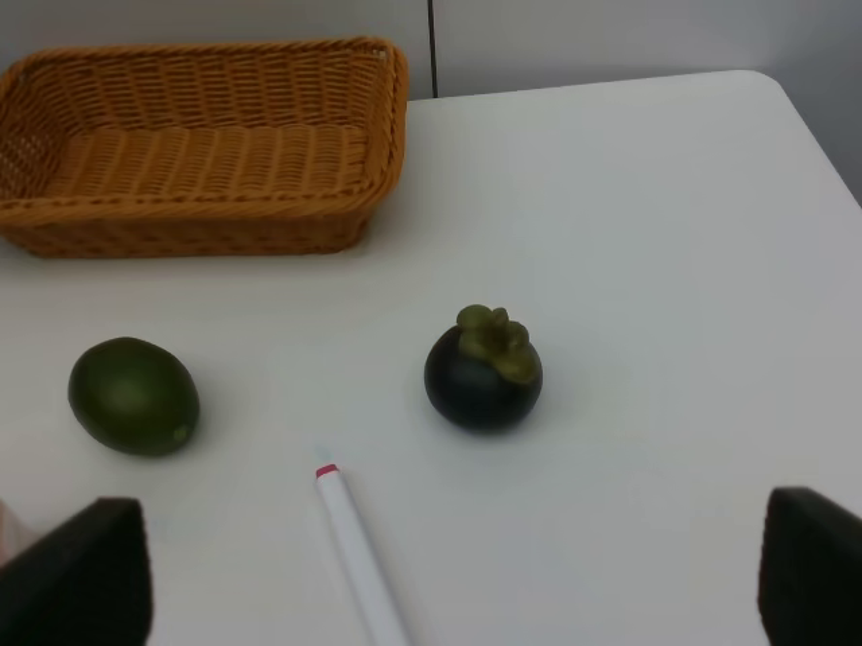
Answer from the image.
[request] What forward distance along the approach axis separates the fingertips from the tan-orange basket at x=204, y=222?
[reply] 38.9 cm
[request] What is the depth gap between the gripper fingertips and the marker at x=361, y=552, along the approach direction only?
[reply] 21.4 cm
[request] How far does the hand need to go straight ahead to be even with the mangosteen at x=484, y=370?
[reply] 26.5 cm
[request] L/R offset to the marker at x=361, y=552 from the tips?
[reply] left: 3.5 cm
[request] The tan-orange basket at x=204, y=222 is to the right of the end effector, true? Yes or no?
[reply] no
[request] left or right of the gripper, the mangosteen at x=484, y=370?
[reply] right
